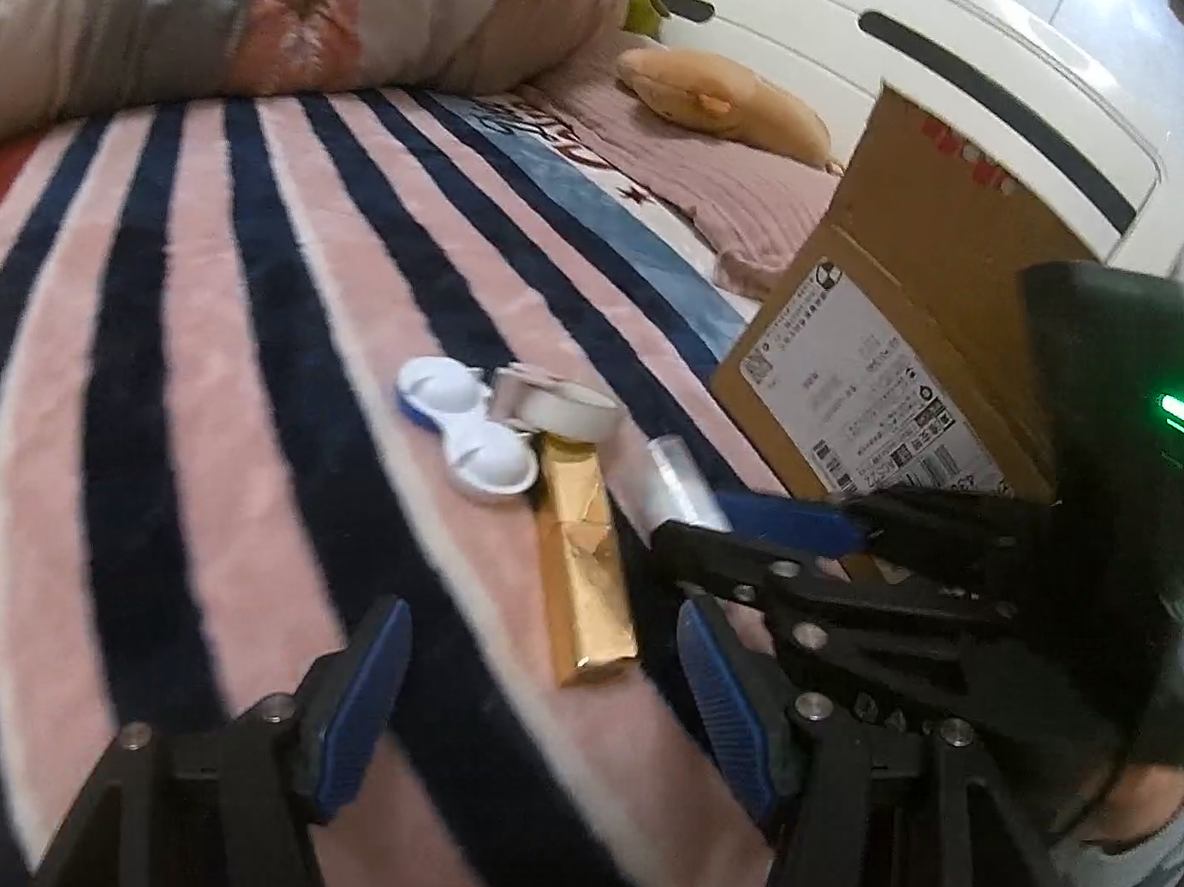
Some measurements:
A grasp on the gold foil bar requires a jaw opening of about two centimetres.
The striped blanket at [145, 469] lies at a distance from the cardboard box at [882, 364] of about twenty-six centimetres.
